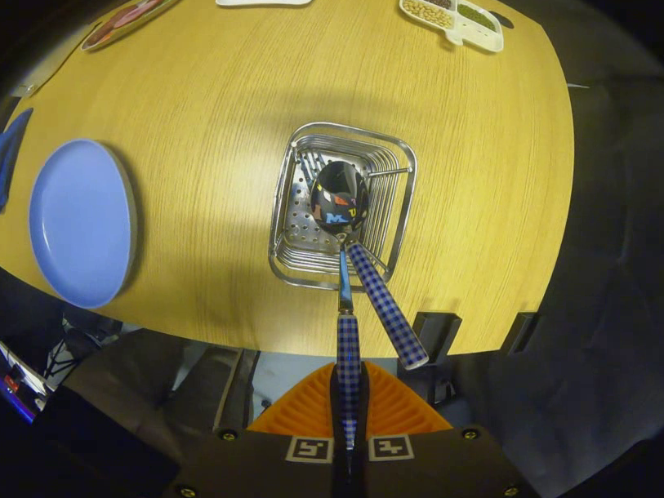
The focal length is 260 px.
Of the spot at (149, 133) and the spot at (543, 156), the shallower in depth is the spot at (149, 133).
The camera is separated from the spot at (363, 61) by 19.8 centimeters.
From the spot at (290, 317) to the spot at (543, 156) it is 39.4 centimeters.
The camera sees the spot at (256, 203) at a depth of 23.1 centimeters.
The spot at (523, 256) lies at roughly 27.7 centimeters from the camera.
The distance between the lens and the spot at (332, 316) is 26.9 centimeters.
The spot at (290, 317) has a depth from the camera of 26.6 centimeters.
